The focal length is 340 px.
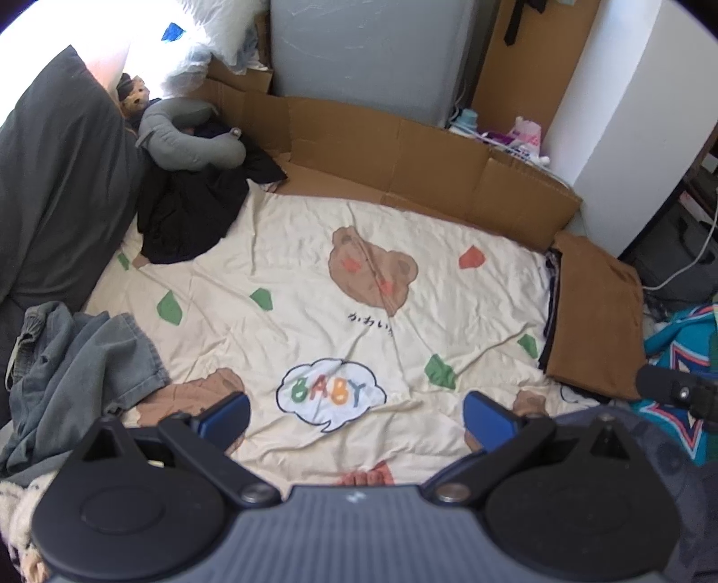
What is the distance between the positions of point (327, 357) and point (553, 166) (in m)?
0.747

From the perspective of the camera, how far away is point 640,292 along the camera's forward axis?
55.2 cm

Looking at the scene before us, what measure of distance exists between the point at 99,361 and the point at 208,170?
46.0cm

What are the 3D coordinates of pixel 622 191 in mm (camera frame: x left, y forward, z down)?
(-589, 517, -270)

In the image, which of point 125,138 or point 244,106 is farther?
point 244,106

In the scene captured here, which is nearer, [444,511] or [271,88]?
[444,511]

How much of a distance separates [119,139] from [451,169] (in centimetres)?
77.3

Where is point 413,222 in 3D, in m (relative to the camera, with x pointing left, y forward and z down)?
(-0.127, 0.744, -0.212)

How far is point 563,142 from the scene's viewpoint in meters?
0.637

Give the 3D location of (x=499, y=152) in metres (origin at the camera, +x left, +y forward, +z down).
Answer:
(-0.303, 0.602, -0.346)

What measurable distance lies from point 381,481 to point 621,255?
93.0 centimetres

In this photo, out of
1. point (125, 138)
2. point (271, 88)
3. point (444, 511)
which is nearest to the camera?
point (444, 511)

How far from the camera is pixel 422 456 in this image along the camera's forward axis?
0.488 meters

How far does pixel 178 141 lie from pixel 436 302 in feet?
2.163

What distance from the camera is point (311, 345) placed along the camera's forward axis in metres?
0.566

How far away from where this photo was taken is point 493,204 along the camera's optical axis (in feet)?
2.276

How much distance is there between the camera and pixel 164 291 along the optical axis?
0.578 metres

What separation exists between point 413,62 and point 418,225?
1.275ft

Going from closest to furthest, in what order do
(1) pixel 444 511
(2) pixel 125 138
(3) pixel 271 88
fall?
(1) pixel 444 511 < (2) pixel 125 138 < (3) pixel 271 88

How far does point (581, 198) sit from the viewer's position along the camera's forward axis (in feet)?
1.865

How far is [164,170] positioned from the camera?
0.605 m

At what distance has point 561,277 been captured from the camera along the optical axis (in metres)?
0.561

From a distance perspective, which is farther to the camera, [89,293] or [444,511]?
[89,293]
